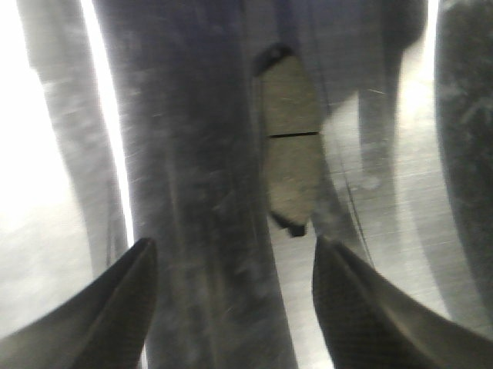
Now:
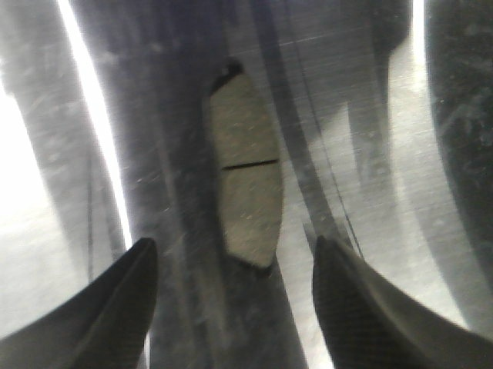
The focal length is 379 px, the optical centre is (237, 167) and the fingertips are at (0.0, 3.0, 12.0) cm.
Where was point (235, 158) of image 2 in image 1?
[282, 127]
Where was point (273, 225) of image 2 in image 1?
[311, 188]
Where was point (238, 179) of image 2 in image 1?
[283, 146]
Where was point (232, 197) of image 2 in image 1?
[276, 161]
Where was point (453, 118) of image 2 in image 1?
[475, 108]
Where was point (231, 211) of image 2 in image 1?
[275, 173]
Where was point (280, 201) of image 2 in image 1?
[319, 168]
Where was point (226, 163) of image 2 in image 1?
[273, 131]
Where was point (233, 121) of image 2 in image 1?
[281, 96]
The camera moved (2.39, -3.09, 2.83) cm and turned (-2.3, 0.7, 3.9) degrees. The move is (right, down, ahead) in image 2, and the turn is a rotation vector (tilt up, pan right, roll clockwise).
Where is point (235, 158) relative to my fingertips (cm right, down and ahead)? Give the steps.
In image 1: (282, 127)
Lens distortion: small
Corrected for the turn = (282, 127) rotated by (2.3, -0.7, -3.9) degrees = (274, 109)
Shift in y = 109 - 158 = -49 px
Pixels from centre = 109 - 167 = -58 px
Depth = (focal length * move down - pixels from centre * move ahead) / shift = (379 * (-3.09) - (-58) * 2.83) / (-49) = (-1171.11 - (-164.14)) / (-49) = -1006.97 / (-49) = 20.6 cm
Right of the camera = (x - centre x) * depth / focal length = (235 - 237) * 20.6 / 379 = -0.1 cm
Down from the camera = (y - centre y) * depth / focal length = (158 - 167) * 20.6 / 379 = -0.5 cm
From the fingertips = (right, down, depth) - fingertips = (-0.1, -0.5, 20.6) - (0.0, 3.0, 12.0) = (-0.1, -3.5, 8.6) cm
Between the fingers? no
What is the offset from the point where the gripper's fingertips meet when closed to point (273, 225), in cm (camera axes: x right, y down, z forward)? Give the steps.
In image 1: (311, 188)
Lens distortion: small
Corrected for the turn = (311, 188) rotated by (2.3, -0.7, -3.9) degrees = (307, 168)
Shift in y = 168 - 225 = -57 px
Pixels from centre = 168 - 167 = 1 px
Depth = (focal length * move down - pixels from centre * move ahead) / shift = (379 * (-3.09) - 1 * 2.83) / (-57) = (-1171.11 - 2.83) / (-57) = -1173.94 / (-57) = 20.6 cm
Right of the camera = (x - centre x) * depth / focal length = (273 - 237) * 20.6 / 379 = 2.0 cm
Down from the camera = (y - centre y) * depth / focal length = (225 - 167) * 20.6 / 379 = 3.2 cm
From the fingertips = (right, down, depth) - fingertips = (2.0, 3.2, 20.6) - (0.0, 3.0, 12.0) = (2.0, 0.2, 8.6) cm
Between the fingers? no
